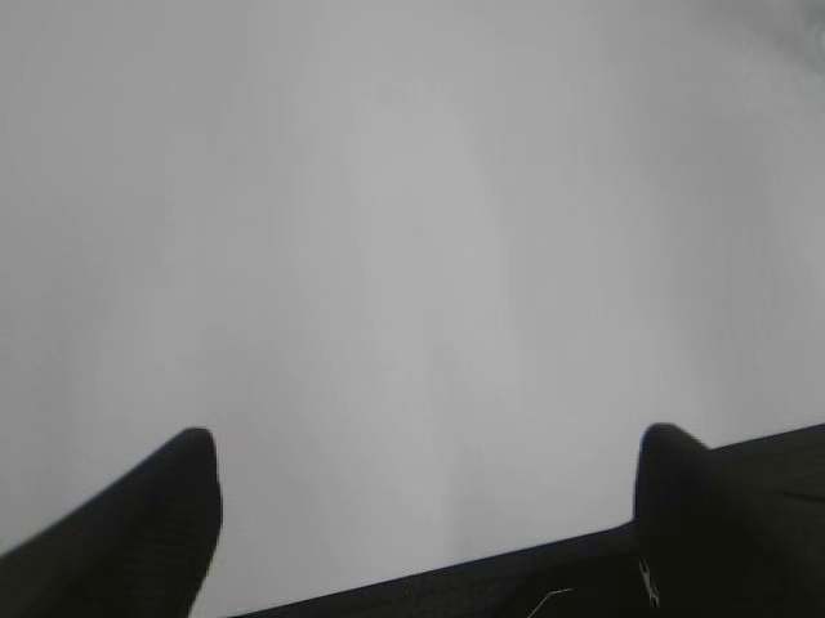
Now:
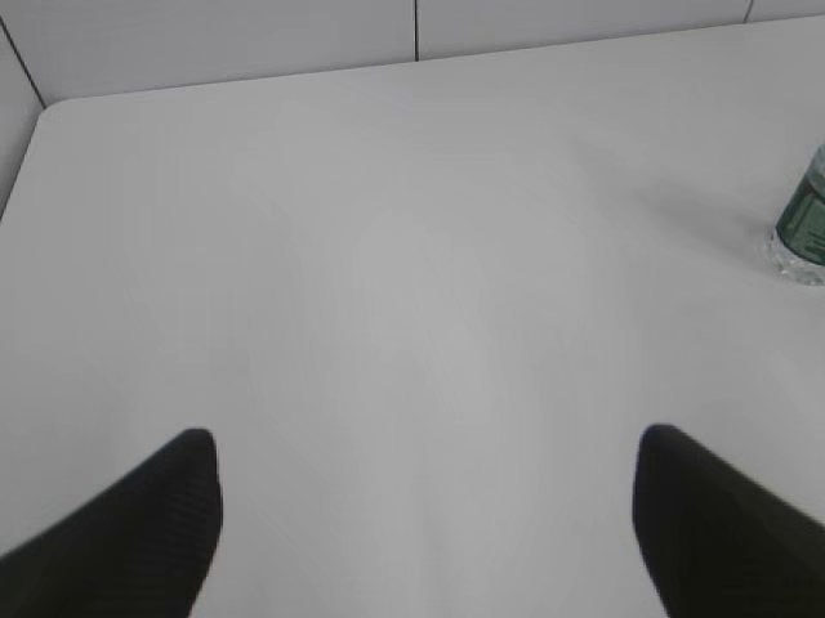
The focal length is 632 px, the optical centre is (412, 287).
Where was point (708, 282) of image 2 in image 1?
[752, 91]
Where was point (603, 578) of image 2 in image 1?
[597, 444]
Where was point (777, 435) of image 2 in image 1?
[806, 283]
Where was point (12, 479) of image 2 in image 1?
out of view
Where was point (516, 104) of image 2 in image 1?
out of view
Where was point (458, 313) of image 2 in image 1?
[447, 138]
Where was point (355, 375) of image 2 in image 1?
[325, 219]
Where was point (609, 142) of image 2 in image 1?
out of view
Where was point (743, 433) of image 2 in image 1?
[767, 281]
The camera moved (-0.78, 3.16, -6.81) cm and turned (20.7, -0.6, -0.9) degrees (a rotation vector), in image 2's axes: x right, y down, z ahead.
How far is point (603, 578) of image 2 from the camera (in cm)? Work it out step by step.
Same point in image 1: (597, 444)
Lens distortion: small
With the camera's turn undone = (597, 444) rotated by (-20.7, 0.6, 0.9) degrees = (634, 729)
Shift in y = 729 - 578 = 151 px
Pixels from centre = 729 - 287 = 442 px
Depth = (focal length · move down - pixels from centre · move ahead) / shift = (632 · 3.16 - 442 · (-6.81)) / 151 = (1997.12 - (-3010.02)) / 151 = 5007.14 / 151 = 33.2 cm
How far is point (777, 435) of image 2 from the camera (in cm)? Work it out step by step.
Same point in image 1: (806, 283)
Lens distortion: small
With the camera's turn undone = (806, 283) rotated by (-20.7, 0.6, 0.9) degrees = (841, 529)
Shift in y = 529 - 435 = 94 px
Pixels from centre = 529 - 287 = 242 px
Depth = (focal length · move down - pixels from centre · move ahead) / shift = (632 · 3.16 - 242 · (-6.81)) / 94 = (1997.12 - (-1648.02)) / 94 = 3645.14 / 94 = 38.8 cm
